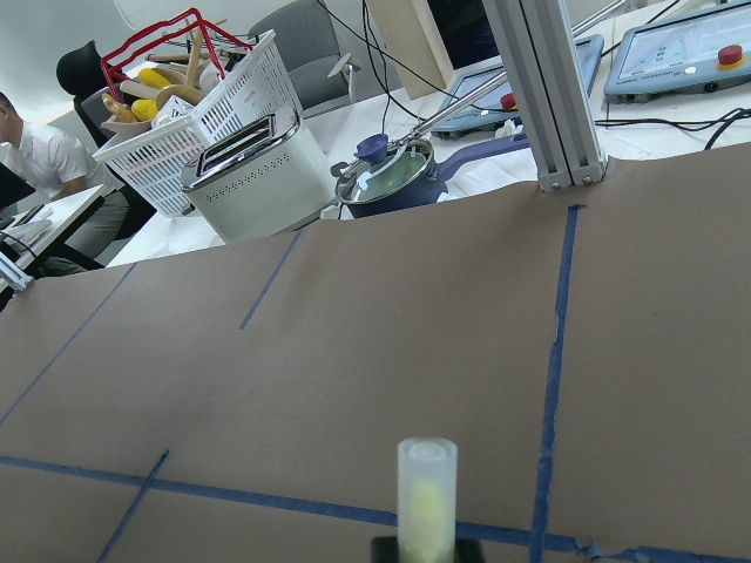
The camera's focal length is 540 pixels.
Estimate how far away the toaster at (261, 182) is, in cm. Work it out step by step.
Actual span ≈ 24.0 cm
Endpoints: (203, 216), (321, 149)
Apparent span = √((321 − 203)² + (216 − 149)²) = 136 px
Depth = focal length × actual span / apparent span = 540 × 24.0 / 136 = 95.3 cm
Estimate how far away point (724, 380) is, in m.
0.366
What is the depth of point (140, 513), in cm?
53.2
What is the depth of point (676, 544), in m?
0.311
